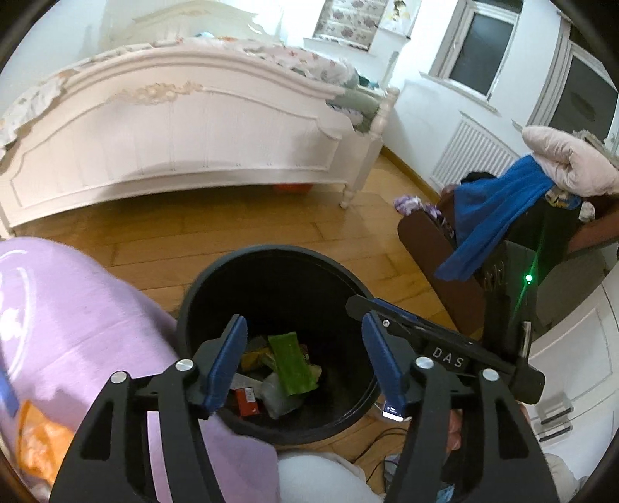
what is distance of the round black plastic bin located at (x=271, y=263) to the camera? 14.4in.
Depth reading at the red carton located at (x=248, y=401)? 13.3in.
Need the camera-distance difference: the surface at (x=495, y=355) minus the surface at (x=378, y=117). -31.2in.
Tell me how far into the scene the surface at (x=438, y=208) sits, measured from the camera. 37.2in.
